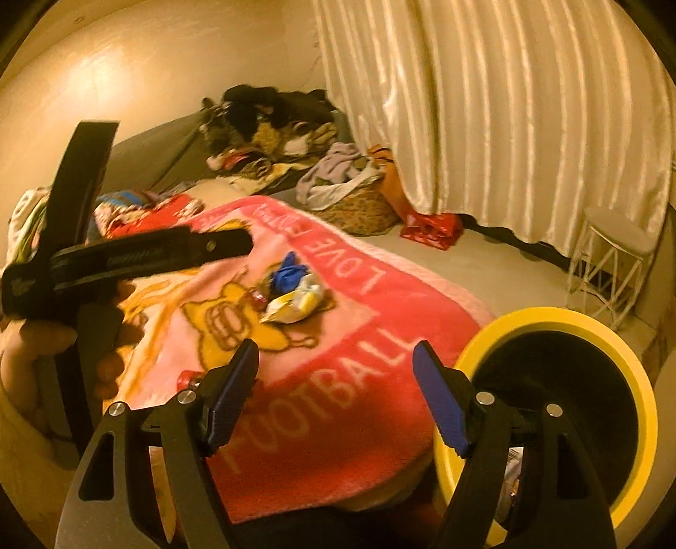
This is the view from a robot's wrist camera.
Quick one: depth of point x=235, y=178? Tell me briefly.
In this image, the depth of point x=235, y=178 is roughly 1.585 metres.

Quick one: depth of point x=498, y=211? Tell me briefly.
In this image, the depth of point x=498, y=211 is roughly 1.168 metres.

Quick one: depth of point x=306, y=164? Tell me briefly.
In this image, the depth of point x=306, y=164 is roughly 1.707 metres.

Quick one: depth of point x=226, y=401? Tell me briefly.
In this image, the depth of point x=226, y=401 is roughly 0.078 metres.

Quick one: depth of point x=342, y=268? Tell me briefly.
In this image, the depth of point x=342, y=268 is roughly 0.406 metres.

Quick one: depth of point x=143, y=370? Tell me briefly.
In this image, the depth of point x=143, y=370 is roughly 0.266 metres.

